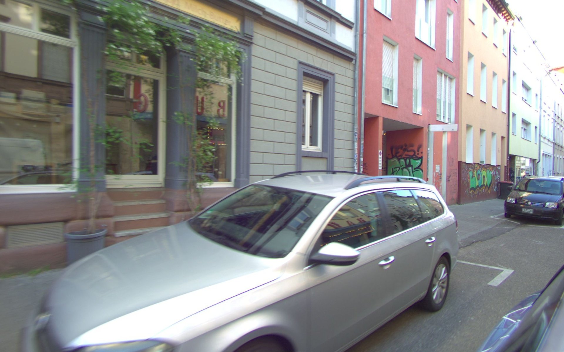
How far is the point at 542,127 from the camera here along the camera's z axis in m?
27.2

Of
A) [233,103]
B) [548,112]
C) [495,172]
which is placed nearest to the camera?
[233,103]

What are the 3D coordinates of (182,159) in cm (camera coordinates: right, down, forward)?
(-170, -22, 520)

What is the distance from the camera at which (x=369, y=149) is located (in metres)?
9.63

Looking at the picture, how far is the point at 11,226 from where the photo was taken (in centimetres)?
374

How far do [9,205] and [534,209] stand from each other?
1335cm

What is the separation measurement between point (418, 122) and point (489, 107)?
8.10 m

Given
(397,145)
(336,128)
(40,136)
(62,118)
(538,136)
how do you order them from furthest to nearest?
(538,136)
(397,145)
(336,128)
(62,118)
(40,136)

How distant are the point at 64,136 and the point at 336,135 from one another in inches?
235

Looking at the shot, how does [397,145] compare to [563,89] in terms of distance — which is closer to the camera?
[397,145]

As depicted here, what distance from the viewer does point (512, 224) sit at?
919 cm

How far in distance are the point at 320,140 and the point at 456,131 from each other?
8899 millimetres

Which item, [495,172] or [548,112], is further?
[548,112]

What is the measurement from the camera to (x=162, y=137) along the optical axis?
5737 mm

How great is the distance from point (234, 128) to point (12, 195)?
146 inches

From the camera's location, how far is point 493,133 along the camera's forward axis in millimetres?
16390

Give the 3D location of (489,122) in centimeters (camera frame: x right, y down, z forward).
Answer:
(1153, -262, 1591)

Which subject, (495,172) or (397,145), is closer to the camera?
(397,145)

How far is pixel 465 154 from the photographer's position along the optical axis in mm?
13583

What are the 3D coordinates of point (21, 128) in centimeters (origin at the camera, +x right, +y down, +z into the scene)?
(-390, -65, 443)

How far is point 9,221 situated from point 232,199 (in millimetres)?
2939

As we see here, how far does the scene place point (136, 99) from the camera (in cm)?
932

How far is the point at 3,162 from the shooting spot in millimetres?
4323
